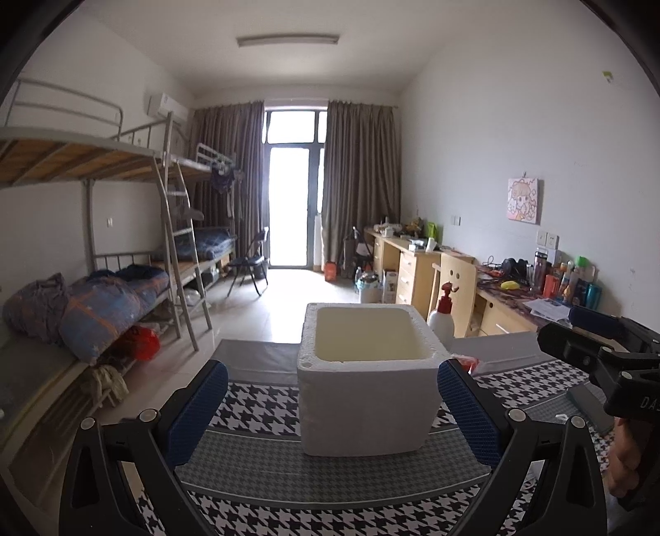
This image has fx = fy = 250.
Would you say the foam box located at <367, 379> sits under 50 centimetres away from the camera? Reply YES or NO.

YES

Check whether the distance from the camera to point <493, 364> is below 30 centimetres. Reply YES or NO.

NO

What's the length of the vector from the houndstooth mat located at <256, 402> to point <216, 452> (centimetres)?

Around 12.4 centimetres

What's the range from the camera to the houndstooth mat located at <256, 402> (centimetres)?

Around 38.9 centimetres

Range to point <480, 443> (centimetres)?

Around 6.4 centimetres

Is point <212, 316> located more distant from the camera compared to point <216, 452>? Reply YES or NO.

YES

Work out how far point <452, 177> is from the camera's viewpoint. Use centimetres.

Around 214.3 centimetres

